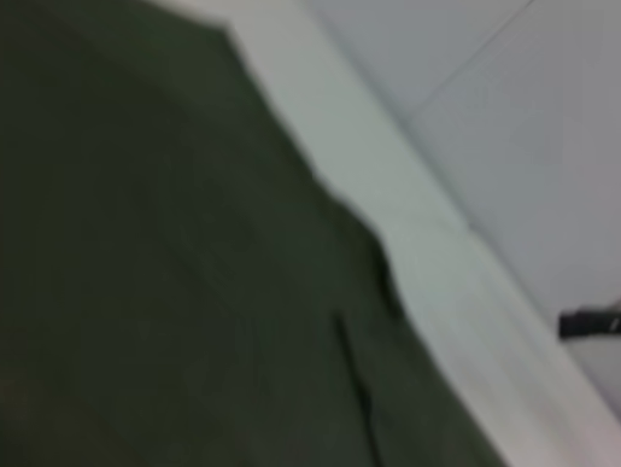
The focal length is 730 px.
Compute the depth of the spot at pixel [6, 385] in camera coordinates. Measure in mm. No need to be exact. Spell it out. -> three hundred seven millimetres
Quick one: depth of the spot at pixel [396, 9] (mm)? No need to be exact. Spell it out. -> one thousand thirty-eight millimetres
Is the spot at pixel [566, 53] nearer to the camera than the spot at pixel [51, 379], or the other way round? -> the spot at pixel [51, 379]
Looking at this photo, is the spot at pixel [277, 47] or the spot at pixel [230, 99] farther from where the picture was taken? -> the spot at pixel [277, 47]
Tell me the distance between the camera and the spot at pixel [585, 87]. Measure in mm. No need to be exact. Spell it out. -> eight hundred eighty-nine millimetres
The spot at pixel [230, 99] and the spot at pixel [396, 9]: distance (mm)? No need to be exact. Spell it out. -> four hundred twenty-four millimetres
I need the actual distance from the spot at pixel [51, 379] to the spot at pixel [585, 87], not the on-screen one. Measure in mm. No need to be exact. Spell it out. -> seven hundred fifty-five millimetres
